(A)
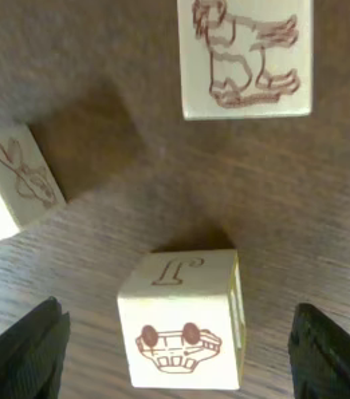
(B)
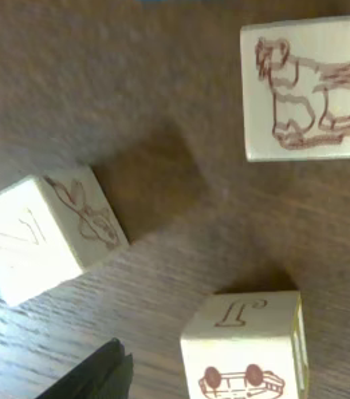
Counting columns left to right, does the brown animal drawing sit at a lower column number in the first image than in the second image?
yes
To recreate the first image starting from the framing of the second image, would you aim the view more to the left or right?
right
